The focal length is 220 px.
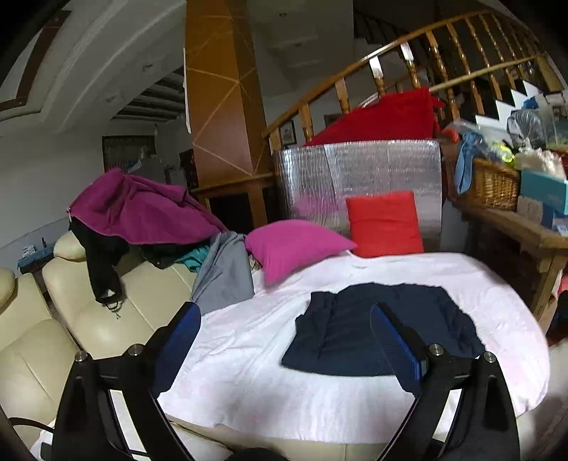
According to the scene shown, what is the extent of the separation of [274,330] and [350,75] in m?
1.451

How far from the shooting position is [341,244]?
88.1cm

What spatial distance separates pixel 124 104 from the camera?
2252mm

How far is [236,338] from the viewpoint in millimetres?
611

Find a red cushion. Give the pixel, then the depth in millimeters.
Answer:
[384, 223], 1073 millimeters

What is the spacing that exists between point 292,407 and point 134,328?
1.738 ft

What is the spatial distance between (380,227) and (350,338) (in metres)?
0.769

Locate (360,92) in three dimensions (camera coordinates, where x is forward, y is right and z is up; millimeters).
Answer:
(3360, 1519, 2979)

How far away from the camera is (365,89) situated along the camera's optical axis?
10.852ft

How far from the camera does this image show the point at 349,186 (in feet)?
3.958

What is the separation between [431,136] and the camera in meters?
0.917

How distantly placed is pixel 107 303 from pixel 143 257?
0.951ft

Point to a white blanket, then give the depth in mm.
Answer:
(248, 340), 592 mm

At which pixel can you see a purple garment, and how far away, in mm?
(141, 209), 675 mm

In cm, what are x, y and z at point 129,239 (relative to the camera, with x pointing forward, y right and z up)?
(63.5, -54.8, 1.4)

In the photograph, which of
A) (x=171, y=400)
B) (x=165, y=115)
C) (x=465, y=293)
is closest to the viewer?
(x=171, y=400)

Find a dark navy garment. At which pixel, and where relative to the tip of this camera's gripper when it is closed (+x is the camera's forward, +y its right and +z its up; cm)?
(349,328), offset (35.6, 16.1, -17.5)

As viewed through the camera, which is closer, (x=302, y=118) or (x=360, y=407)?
(x=360, y=407)

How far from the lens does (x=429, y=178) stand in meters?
1.010

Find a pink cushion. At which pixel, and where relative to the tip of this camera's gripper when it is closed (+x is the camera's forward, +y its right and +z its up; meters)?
(291, 248), offset (0.708, 0.031, 0.014)

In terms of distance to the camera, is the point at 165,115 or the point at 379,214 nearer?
the point at 379,214

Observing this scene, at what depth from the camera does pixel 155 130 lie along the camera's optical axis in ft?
13.020
